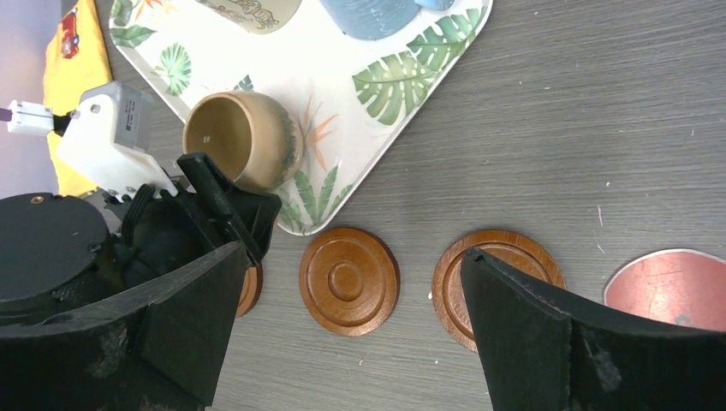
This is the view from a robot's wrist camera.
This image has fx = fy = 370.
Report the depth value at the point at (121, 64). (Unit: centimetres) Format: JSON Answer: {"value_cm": 52.6}
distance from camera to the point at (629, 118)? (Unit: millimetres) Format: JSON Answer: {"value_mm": 281}
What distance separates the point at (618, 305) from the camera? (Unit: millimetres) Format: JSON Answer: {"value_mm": 286}
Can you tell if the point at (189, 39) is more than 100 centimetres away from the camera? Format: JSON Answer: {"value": false}
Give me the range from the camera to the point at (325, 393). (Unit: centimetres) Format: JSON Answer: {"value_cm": 39.6}
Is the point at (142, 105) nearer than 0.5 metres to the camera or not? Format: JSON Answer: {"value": true}
